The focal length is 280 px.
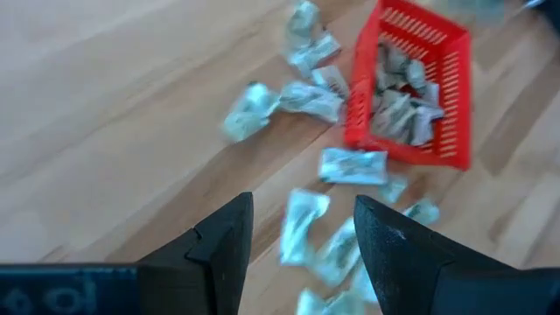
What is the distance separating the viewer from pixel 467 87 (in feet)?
0.891

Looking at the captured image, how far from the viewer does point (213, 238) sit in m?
0.069

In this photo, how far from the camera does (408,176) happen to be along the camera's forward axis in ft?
0.975

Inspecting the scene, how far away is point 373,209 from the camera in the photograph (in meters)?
0.091

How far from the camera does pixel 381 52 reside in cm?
30.3

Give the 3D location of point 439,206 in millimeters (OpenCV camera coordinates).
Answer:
(170, 50, 303)

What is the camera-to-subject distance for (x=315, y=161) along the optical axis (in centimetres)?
26.4

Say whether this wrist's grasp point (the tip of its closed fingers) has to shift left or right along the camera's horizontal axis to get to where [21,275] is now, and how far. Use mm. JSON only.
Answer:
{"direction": "left", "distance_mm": 43}

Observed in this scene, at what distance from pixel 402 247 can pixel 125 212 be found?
199mm

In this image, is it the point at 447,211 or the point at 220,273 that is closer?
the point at 220,273

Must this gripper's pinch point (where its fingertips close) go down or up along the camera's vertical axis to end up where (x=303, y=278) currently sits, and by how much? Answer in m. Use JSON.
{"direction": "down", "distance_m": 0.081}

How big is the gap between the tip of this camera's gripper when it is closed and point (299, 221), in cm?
13.9

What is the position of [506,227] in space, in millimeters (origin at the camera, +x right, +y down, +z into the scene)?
(264, 79, 330)

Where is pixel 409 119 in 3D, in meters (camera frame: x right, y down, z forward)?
(0.132, -0.042, 0.292)

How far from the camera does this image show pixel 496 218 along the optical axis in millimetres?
328

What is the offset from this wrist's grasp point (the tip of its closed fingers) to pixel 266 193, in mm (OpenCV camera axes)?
(-24, 10, 133)

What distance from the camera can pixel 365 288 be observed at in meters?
0.252

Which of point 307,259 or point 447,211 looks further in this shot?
point 447,211

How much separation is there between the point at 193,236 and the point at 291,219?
179mm

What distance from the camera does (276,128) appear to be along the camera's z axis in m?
0.259

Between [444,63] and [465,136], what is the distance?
0.310ft

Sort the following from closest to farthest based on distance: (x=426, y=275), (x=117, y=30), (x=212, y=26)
(x=426, y=275) < (x=117, y=30) < (x=212, y=26)

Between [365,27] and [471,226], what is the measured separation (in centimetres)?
24.4

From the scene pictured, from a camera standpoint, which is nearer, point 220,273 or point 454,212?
point 220,273

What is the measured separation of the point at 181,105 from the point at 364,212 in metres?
0.189

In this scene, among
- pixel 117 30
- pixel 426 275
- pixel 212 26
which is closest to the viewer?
pixel 426 275

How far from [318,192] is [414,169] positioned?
0.388 ft
